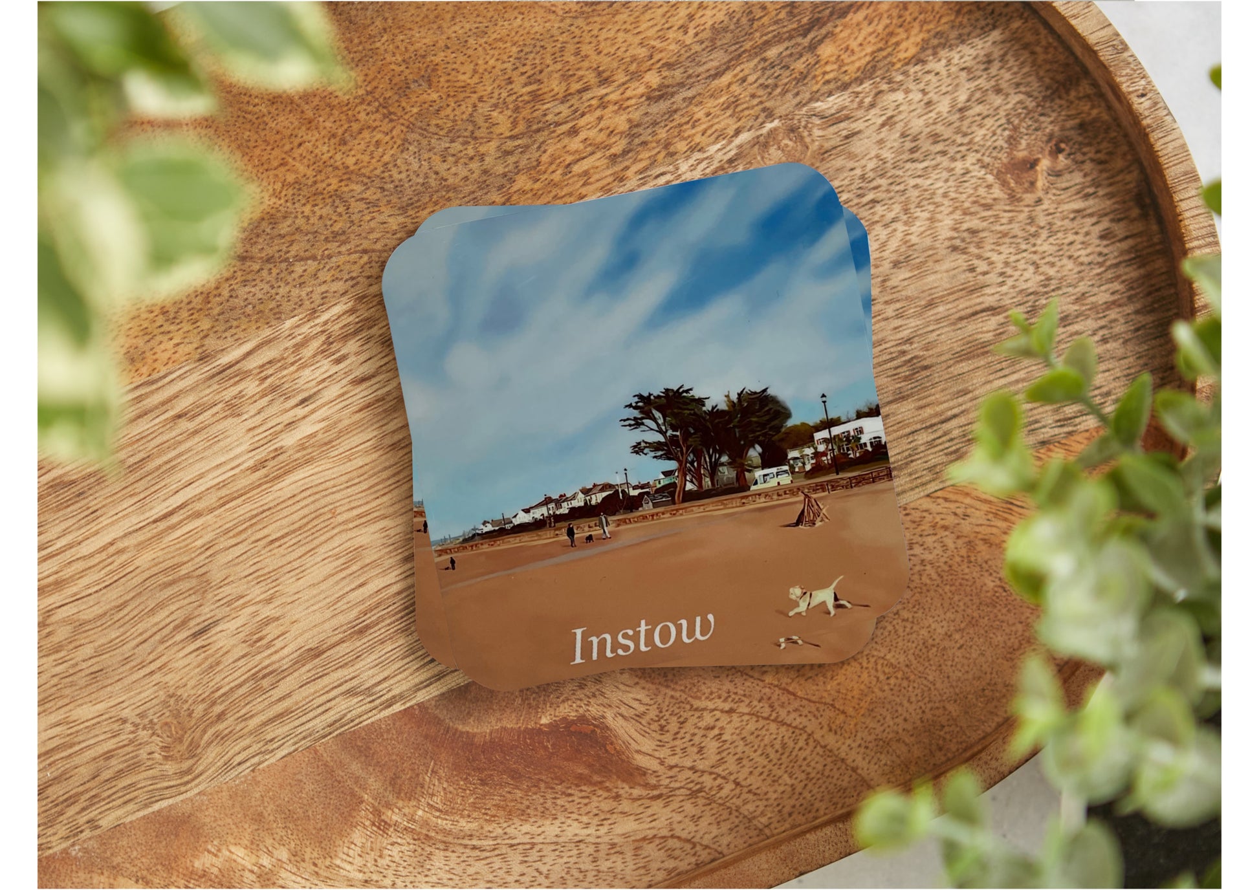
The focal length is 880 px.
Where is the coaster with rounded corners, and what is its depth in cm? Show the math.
Pixel: (637, 414)
Endpoints: (611, 199), (678, 663)
Span in the image = sqrt((678 - 611)**2 + (663 - 199)**2) = 469 px
Real span ~ 9.2 cm
Distance from the camera = focal length * real span / span in the image = 880 * 9.2 / 469 = 17.3 cm
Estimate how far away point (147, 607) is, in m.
0.18
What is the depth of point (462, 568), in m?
0.17
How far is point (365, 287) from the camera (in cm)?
17.5
